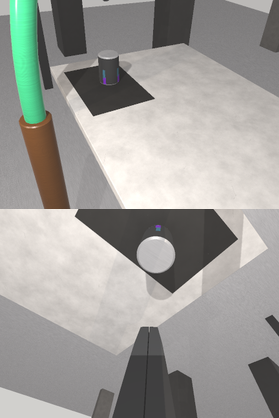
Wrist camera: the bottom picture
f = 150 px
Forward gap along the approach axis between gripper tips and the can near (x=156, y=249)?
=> 18 centimeters
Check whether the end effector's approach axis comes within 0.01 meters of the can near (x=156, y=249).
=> no
